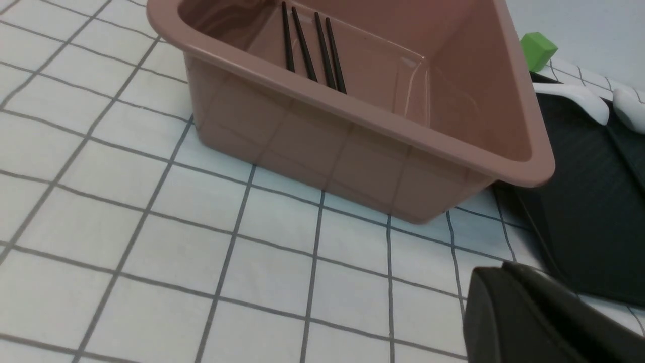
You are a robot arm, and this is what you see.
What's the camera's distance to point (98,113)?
10.8 inches.
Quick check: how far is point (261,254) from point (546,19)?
21.0 inches.
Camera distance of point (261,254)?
9.7 inches.
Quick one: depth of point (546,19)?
23.3 inches.
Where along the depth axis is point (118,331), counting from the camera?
7.7 inches.
